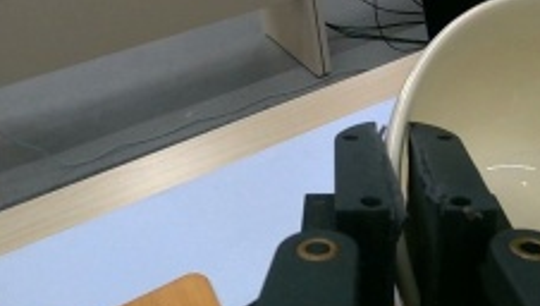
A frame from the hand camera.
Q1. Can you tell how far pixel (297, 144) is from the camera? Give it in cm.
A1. About 48.4 cm

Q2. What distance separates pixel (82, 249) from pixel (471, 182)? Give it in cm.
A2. About 39.8 cm

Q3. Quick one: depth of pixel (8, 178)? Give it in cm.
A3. About 183.4 cm

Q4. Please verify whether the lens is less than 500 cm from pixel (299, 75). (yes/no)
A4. Yes

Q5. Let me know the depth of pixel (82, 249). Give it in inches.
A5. About 16.8 in

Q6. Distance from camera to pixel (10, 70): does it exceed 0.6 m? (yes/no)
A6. Yes

